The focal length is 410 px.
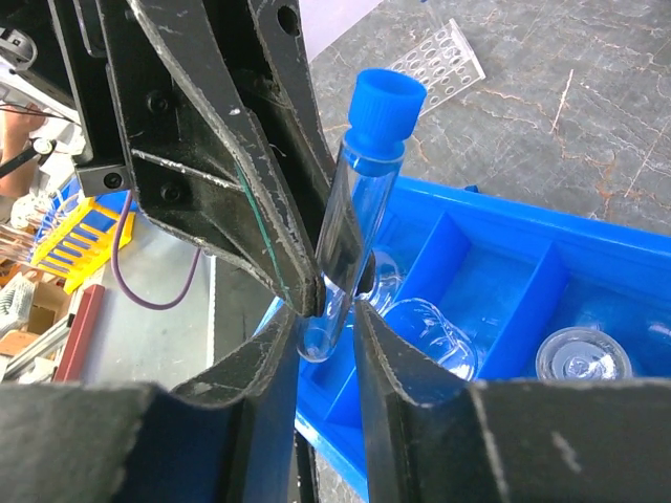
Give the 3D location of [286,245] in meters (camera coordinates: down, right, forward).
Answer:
(-0.002, -0.012, 0.102)

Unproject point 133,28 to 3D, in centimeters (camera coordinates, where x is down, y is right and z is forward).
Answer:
(-6.3, -5.6, 11.4)

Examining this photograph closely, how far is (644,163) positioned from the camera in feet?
0.974

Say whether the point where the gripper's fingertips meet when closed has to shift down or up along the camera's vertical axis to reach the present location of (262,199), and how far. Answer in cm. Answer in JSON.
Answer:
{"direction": "up", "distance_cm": 3.4}

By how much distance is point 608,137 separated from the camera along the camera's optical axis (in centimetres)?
32.1

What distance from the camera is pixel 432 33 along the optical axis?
515mm

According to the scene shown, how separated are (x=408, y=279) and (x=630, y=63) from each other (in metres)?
0.261

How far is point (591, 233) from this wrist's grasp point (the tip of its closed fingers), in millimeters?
158

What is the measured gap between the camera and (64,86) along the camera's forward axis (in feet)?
0.452

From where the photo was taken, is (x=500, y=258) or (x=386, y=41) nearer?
(x=500, y=258)

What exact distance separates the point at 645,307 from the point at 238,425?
28.8cm

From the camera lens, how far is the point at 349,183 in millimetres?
88

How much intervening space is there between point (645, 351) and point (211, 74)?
0.924ft

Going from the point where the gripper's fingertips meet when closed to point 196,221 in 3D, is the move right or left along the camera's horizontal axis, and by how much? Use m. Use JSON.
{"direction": "left", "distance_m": 0.044}

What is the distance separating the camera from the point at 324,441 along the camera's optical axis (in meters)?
0.260

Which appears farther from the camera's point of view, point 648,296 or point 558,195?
point 558,195

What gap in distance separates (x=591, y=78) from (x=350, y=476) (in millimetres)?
372

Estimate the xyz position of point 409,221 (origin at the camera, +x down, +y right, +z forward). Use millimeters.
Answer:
(-29, 71, 383)

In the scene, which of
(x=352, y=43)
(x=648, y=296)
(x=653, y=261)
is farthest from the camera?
(x=352, y=43)

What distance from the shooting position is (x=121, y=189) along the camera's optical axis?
143 mm

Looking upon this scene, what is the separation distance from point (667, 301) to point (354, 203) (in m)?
0.242

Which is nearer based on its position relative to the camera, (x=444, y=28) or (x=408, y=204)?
(x=408, y=204)

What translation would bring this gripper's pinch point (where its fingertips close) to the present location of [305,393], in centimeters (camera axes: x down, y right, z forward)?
(9.9, -2.2, 20.0)

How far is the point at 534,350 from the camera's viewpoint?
28.3cm

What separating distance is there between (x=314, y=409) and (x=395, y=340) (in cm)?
23.0

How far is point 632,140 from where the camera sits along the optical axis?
30.8cm

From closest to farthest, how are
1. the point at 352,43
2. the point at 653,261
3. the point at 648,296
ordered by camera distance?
1. the point at 653,261
2. the point at 648,296
3. the point at 352,43
